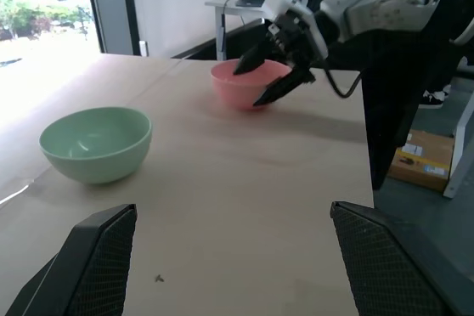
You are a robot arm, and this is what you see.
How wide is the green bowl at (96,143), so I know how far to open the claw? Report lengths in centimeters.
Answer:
12.5 centimeters.
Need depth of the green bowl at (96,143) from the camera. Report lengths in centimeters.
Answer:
43.4 centimeters.
